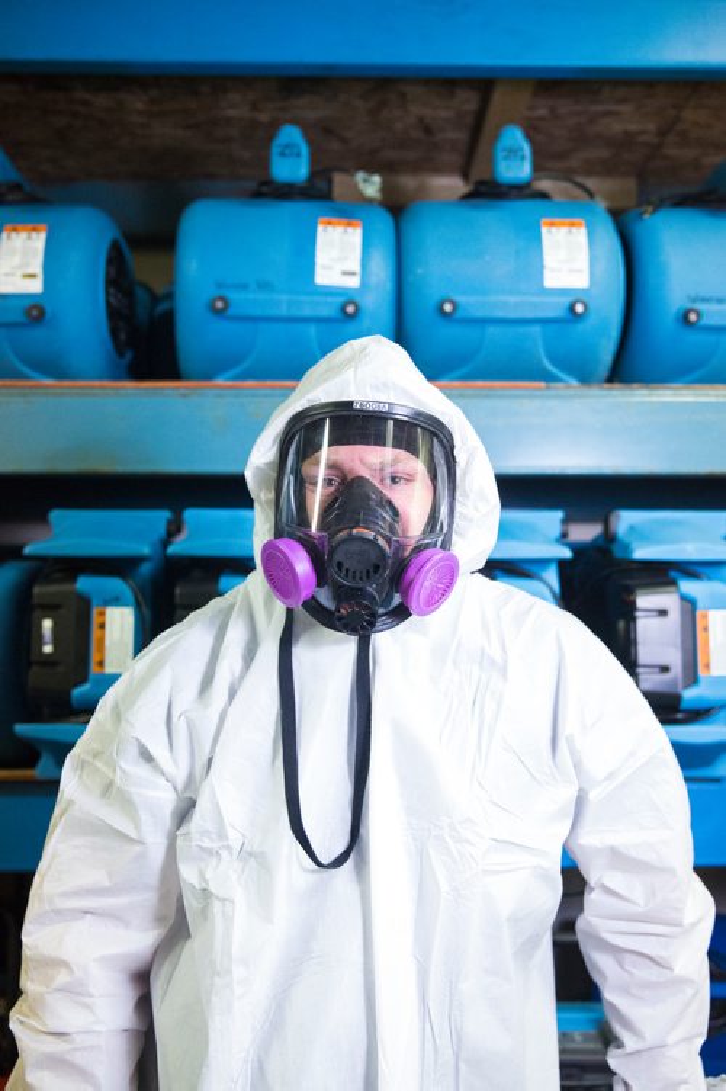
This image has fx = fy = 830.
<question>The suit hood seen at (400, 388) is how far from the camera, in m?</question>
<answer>0.970 m</answer>
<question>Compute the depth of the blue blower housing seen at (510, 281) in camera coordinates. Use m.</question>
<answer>1.366 m</answer>
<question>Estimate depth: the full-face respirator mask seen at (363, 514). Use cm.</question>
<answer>92.1 cm</answer>
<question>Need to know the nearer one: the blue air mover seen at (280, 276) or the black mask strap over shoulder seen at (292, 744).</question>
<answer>The black mask strap over shoulder</answer>
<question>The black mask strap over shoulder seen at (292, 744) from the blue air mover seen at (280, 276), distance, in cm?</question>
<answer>80.5 cm</answer>
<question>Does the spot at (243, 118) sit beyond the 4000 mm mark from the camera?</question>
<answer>No</answer>
